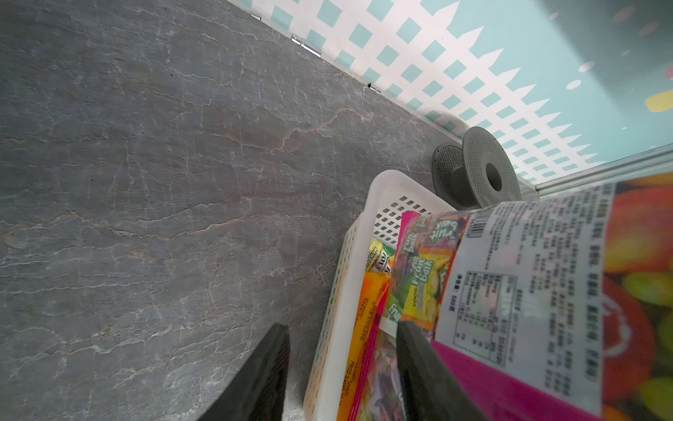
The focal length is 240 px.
gripper advance to level with the white perforated basket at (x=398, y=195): 6.6 inches.
sideways offset of the white perforated basket from fingertips: Right 2.5 inches.
